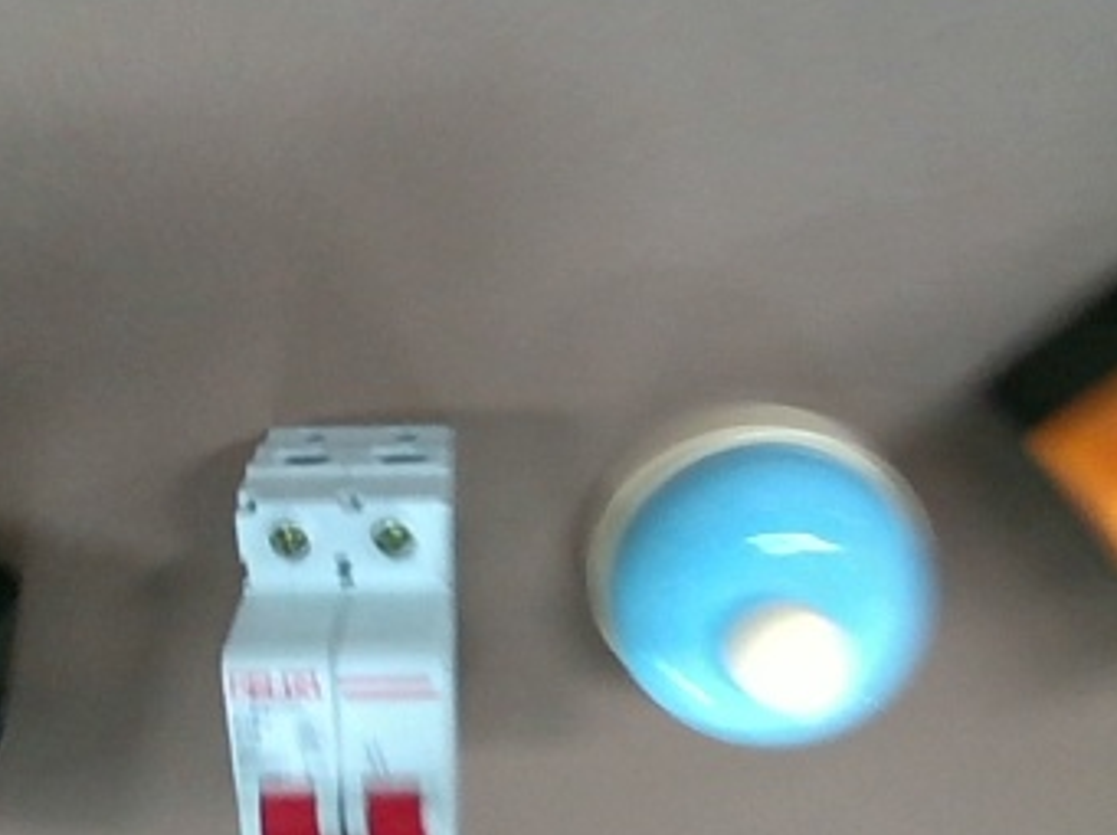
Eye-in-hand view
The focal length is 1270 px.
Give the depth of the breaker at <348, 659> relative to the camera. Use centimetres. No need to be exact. I'd say 20 centimetres.
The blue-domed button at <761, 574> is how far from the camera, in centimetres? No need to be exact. Roughly 22 centimetres.
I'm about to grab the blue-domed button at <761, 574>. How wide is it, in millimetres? Just about 63 millimetres.
